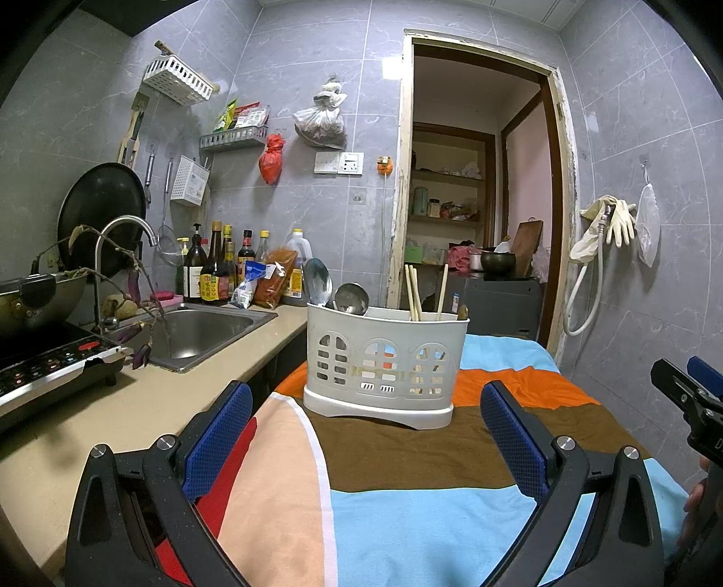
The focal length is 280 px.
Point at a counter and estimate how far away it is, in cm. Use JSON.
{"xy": [136, 406], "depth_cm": 23.7}
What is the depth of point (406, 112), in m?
0.843
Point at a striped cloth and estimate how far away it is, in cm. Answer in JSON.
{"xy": [407, 506], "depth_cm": 17.7}
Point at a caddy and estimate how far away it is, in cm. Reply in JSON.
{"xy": [387, 361], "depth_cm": 28.9}
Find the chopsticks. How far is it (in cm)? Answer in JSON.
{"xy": [414, 293], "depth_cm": 34.6}
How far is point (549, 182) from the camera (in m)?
1.198
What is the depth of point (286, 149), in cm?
89.1
